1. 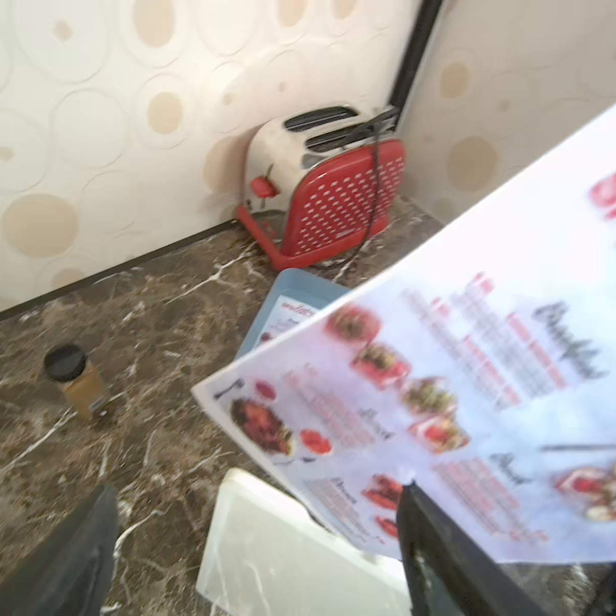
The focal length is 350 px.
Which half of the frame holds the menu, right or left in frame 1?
Right.
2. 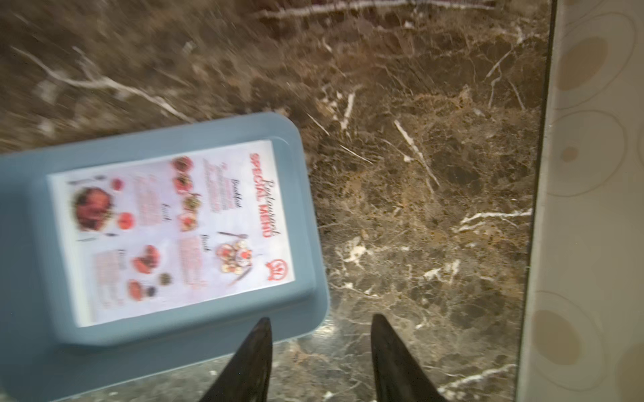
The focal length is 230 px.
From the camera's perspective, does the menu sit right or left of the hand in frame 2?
Left.
